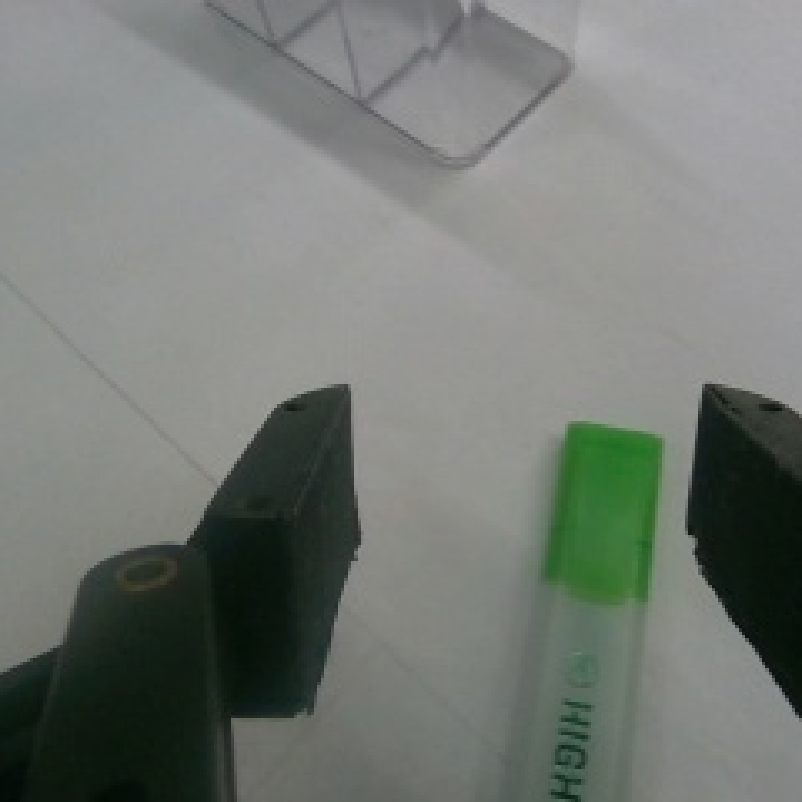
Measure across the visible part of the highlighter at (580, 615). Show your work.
Real size: about 2.3 cm
Edges: (537, 611), (644, 622)
Size in the image = sqrt((644 - 537)^2 + (622 - 611)^2) = 108 px
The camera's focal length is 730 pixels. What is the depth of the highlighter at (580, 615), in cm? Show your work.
Distance from the camera = focal length * real size / size in the image = 730 * 2.3 / 108 = 15.5 cm
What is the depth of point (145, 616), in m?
0.061
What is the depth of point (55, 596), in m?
0.179
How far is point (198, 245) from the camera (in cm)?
21.7
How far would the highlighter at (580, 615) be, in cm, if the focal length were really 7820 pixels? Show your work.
Distance from the camera = focal length * real size / size in the image = 7820 * 2.3 / 108 = 166.5 cm
